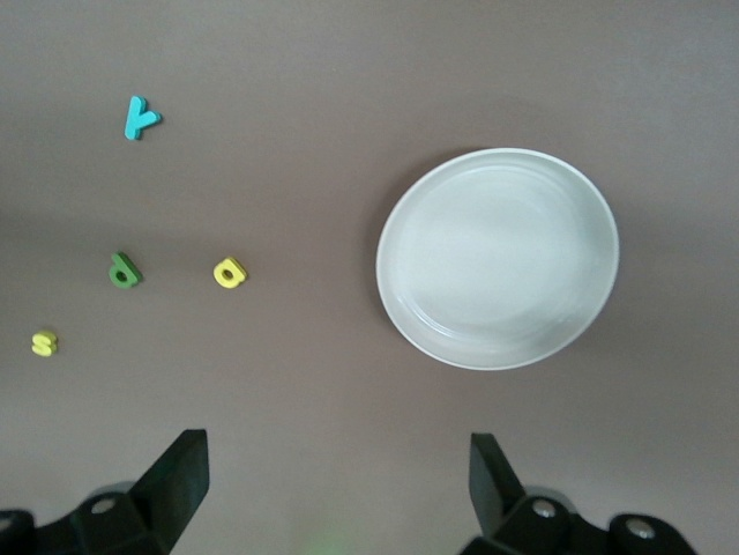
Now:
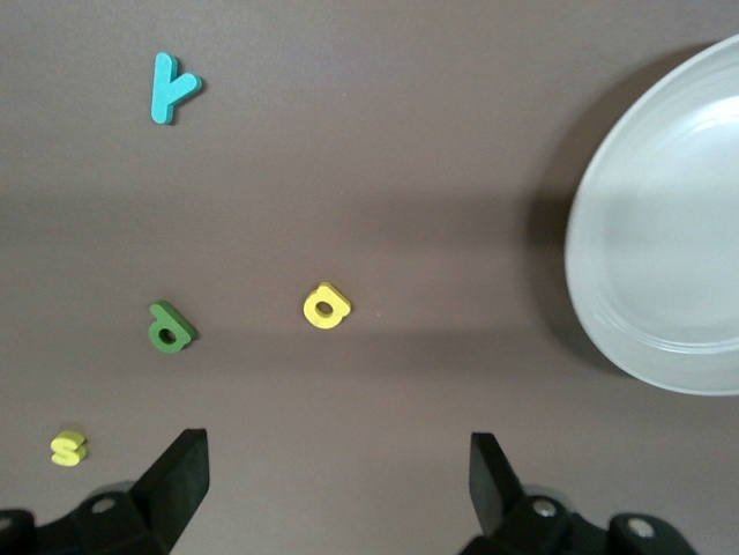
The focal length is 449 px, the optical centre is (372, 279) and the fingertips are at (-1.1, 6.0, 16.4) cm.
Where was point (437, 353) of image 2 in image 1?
[300, 314]
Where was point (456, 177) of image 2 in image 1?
[321, 203]
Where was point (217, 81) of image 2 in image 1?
[172, 118]
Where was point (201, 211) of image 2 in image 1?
[153, 198]
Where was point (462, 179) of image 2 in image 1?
[324, 205]
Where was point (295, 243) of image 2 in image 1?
[213, 228]
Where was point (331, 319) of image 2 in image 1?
[231, 282]
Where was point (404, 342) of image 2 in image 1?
[279, 304]
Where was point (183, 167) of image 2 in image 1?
[143, 168]
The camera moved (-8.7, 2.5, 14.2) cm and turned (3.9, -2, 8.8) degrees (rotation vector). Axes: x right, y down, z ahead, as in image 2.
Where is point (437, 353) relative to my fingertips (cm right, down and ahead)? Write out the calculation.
Match in image 1: (300, 314)
Lens distortion: small
With the camera's turn undone = (300, 314) rotated by (-3.9, 2, -8.8) degrees = (324, 354)
Disparity in x = 324 - 437 = -113 px
Pixels from centre = 324 - 372 = -48 px
Depth = (focal length * move right - pixels from centre * move ahead) / disparity = (449 * (-8.7) - (-48) * 14.2) / (-113) = (-3906.3 - (-681.6)) / (-113) = -3224.7 / (-113) = 28.5 cm
Right of the camera = (x - centre x) * depth / focal length = (437 - 372) * 28.5 / 449 = 4.1 cm
Down from the camera = (y - centre y) * depth / focal length = (353 - 279) * 28.5 / 449 = 4.7 cm
Offset = (right, down, depth) - fingertips = (4.1, 4.7, 28.5) - (-1.1, 6.0, 16.4) = (5.2, -1.3, 12.1) cm
Would the fingertips close on that exact spot? no
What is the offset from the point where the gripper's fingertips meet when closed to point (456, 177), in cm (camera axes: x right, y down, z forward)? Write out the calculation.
Match in image 1: (321, 203)
Lens distortion: small
With the camera's turn undone = (321, 203) rotated by (-3.9, 2, -8.8) degrees = (329, 242)
Disparity in x = 329 - 456 = -127 px
Pixels from centre = 329 - 372 = -43 px
Depth = (focal length * move right - pixels from centre * move ahead) / disparity = (449 * (-8.7) - (-43) * 14.2) / (-127) = (-3906.3 - (-610.6)) / (-127) = -3295.7 / (-127) = 26.0 cm
Right of the camera = (x - centre x) * depth / focal length = (456 - 372) * 26.0 / 449 = 4.9 cm
Down from the camera = (y - centre y) * depth / focal length = (177 - 279) * 26.0 / 449 = -5.9 cm
Offset = (right, down, depth) - fingertips = (4.9, -5.9, 26.0) - (-1.1, 6.0, 16.4) = (6.0, -11.9, 9.6) cm
Would the fingertips close on that exact spot? no
